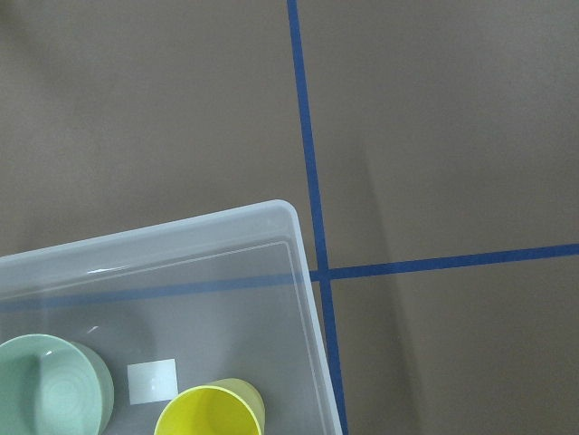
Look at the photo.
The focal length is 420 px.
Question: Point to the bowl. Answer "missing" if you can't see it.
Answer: (50, 385)

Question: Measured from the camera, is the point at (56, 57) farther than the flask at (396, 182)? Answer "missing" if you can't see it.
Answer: missing

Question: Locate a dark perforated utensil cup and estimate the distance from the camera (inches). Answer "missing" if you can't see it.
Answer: missing

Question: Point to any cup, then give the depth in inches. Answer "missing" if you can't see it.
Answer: (213, 412), 14.5 in

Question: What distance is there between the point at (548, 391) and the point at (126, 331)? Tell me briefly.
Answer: About 14.8 in.

